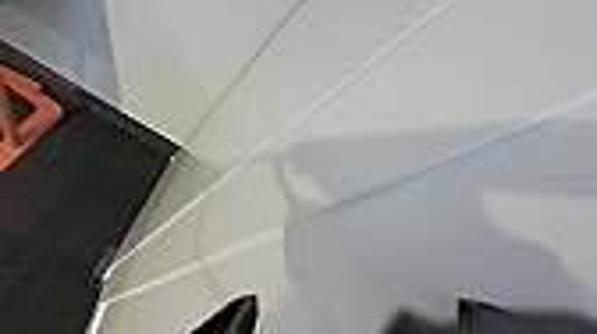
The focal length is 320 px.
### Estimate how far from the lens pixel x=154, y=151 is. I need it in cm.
125.3 cm.

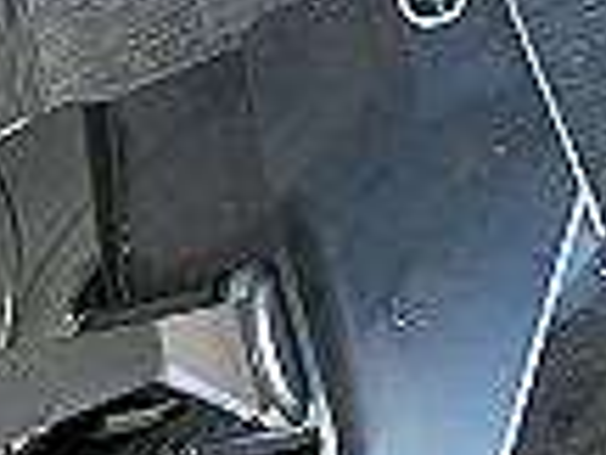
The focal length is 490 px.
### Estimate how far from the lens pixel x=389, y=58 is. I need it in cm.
43.0 cm.

